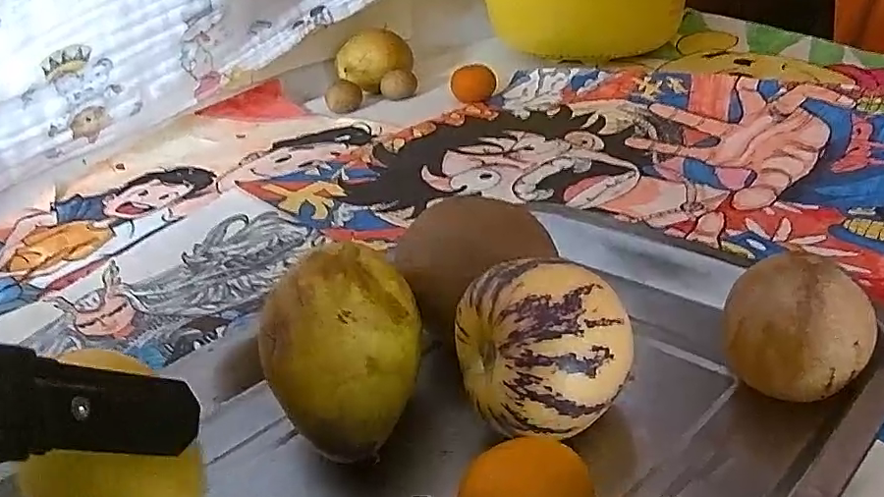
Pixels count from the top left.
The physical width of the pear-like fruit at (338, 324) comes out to 5.4 cm.
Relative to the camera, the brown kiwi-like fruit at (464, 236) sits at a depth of 24.3 cm.
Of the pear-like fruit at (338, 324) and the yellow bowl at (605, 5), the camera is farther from the yellow bowl.
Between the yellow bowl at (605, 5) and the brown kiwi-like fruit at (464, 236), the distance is 37.1 cm.
